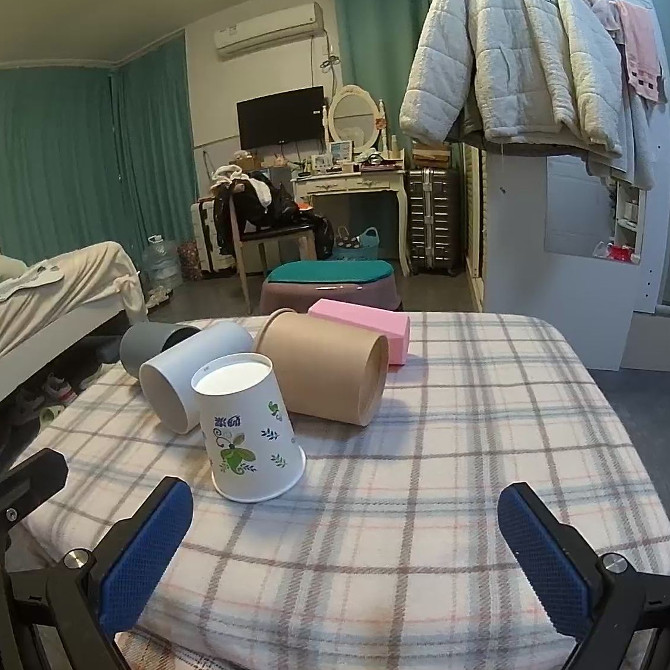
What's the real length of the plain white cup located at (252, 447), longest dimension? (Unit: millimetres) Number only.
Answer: 99
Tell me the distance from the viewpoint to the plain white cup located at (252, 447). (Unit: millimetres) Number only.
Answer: 219
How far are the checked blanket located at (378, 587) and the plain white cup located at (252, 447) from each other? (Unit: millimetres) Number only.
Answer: 111
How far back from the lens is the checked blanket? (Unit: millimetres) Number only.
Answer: 173
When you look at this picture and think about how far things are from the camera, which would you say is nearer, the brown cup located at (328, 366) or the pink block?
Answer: brown cup
